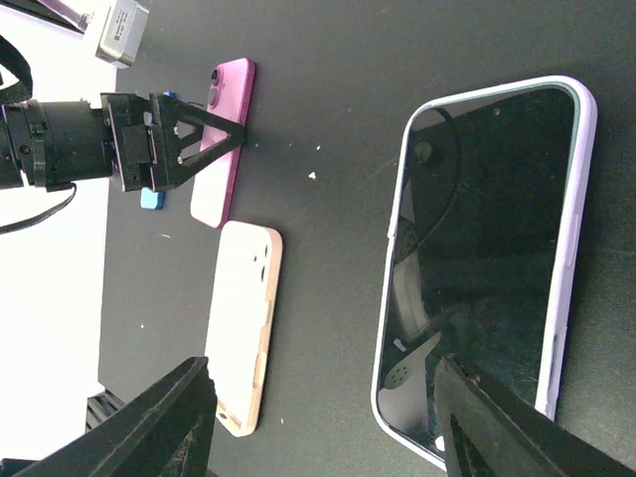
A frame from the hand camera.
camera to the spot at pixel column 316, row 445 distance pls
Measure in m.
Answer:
It's about 0.227 m away.
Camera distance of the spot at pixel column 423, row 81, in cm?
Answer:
Approximately 18.8 cm.
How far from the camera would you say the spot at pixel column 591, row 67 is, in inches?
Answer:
About 5.3 in from the camera.
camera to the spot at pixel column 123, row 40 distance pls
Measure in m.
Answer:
Depth: 0.268 m.
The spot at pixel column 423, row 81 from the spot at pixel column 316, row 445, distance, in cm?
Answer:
That's roughly 20.8 cm.
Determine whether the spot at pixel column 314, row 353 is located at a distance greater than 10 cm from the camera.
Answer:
Yes.
